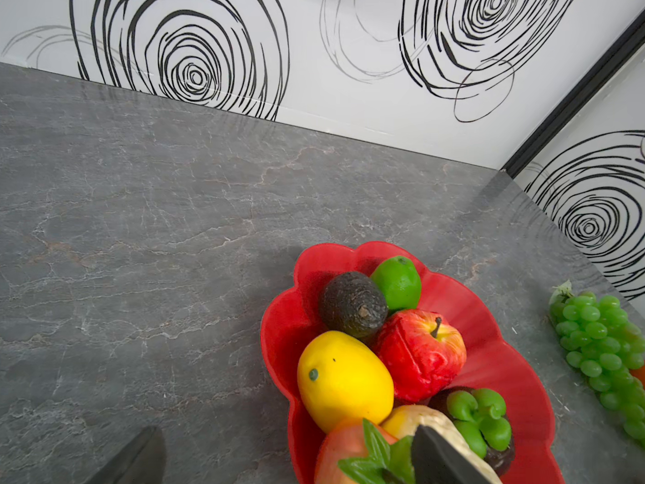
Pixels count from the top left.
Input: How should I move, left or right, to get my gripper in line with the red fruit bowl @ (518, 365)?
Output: right
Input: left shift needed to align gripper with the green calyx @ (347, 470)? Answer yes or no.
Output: no
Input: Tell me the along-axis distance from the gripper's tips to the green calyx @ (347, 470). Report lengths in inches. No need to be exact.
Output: around 1 inch
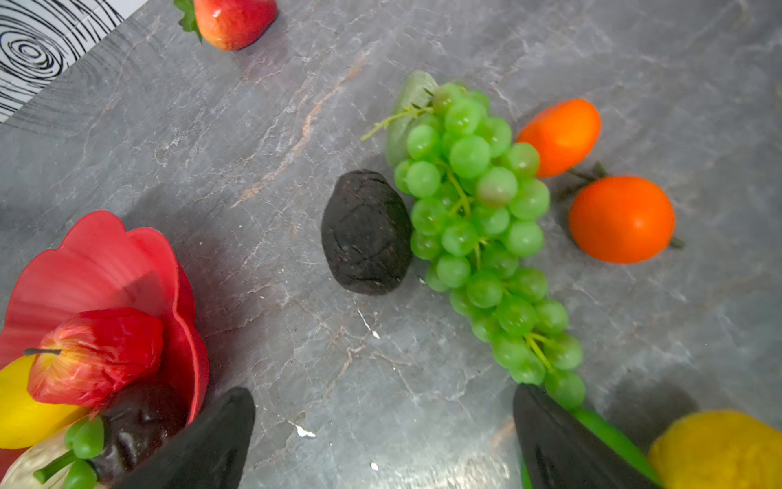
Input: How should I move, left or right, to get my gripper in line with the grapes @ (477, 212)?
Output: right
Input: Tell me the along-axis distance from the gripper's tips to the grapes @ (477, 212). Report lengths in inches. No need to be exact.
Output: around 3 inches
